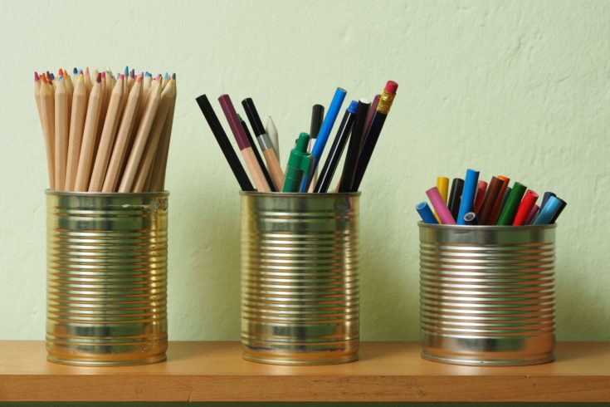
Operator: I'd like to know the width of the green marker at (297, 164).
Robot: Roughly 1.5 centimetres.
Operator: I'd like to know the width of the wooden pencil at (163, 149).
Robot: Roughly 0.8 centimetres.
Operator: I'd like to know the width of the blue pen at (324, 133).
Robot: Roughly 0.7 centimetres.
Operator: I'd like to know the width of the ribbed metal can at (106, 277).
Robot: Roughly 7.5 centimetres.
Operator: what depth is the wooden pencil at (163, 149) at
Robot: About 80.5 centimetres.
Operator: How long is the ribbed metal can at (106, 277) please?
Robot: About 10.7 centimetres.
